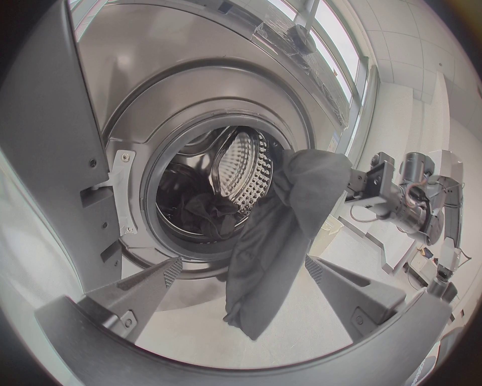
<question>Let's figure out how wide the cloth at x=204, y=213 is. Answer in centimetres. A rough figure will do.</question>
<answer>About 18 centimetres.</answer>
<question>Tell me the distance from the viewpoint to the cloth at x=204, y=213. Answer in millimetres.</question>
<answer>Roughly 349 millimetres.</answer>
